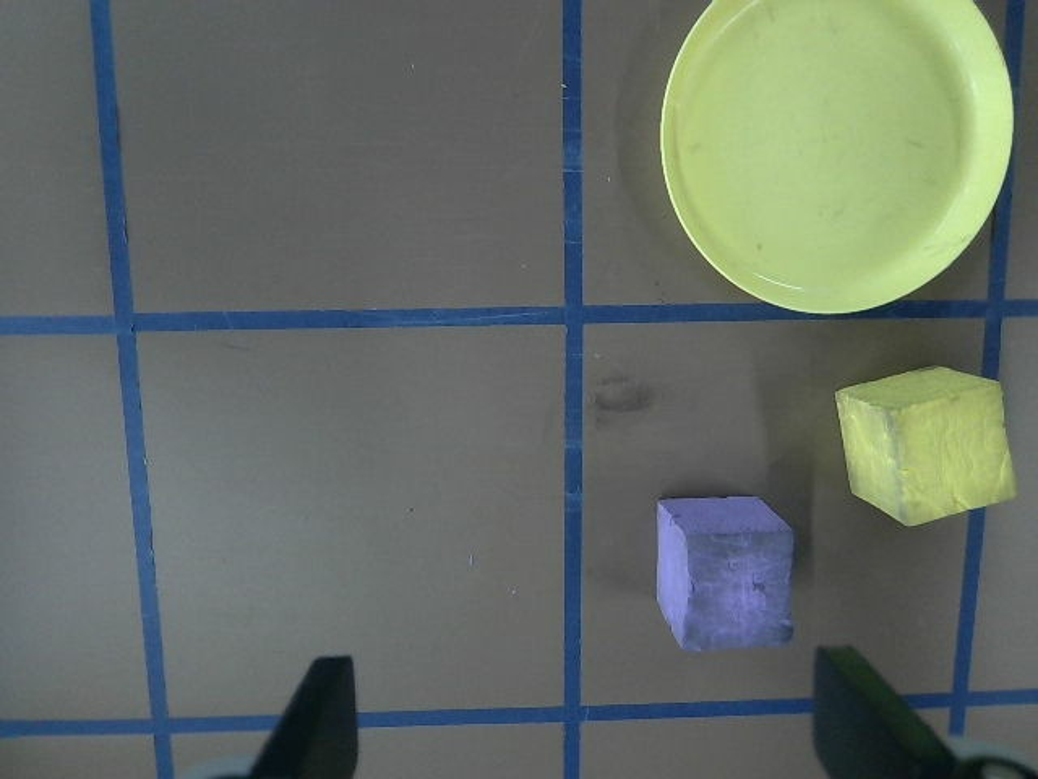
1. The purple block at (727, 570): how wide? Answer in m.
0.076
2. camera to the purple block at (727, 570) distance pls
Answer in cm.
37.7
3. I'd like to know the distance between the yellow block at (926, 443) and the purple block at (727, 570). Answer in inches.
4.6
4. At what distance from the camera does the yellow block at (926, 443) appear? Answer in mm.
369
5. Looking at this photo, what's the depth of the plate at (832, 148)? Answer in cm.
40.1
